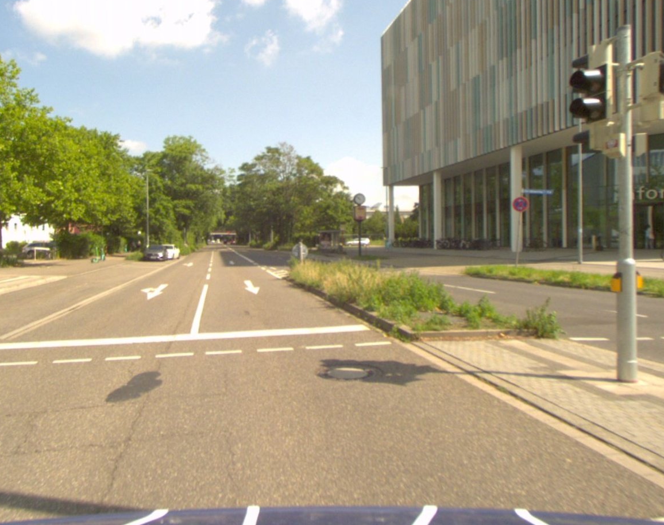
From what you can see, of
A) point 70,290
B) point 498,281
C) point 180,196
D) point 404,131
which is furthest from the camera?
point 180,196

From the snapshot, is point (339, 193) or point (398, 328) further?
point (339, 193)

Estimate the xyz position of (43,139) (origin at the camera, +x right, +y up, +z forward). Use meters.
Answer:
(-16.26, 6.91, 26.96)

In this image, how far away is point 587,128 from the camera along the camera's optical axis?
222 inches

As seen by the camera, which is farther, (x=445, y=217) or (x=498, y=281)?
(x=445, y=217)

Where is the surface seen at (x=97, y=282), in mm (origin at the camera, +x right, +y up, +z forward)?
(-10032, -850, 20967)

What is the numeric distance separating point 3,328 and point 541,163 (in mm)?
50623

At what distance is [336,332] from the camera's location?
9.39 metres

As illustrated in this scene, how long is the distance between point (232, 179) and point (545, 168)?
37404 millimetres

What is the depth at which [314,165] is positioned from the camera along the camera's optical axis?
7985 cm

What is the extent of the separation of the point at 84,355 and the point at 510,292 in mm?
13113

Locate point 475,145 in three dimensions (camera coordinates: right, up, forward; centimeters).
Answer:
(1181, 1015, 4709)

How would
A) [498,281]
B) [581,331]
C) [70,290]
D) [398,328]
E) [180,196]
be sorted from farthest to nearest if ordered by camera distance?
1. [180,196]
2. [498,281]
3. [70,290]
4. [581,331]
5. [398,328]

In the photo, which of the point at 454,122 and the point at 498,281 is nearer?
the point at 498,281

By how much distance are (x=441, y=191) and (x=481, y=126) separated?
11.0 m

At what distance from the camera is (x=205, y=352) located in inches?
307

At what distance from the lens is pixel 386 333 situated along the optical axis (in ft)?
28.6

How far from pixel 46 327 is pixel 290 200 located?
67.2 meters

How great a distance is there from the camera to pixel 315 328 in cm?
966

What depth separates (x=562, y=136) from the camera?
123ft

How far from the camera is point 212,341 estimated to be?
862 cm

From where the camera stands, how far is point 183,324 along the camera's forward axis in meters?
10.4

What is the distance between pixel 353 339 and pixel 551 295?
32.3ft
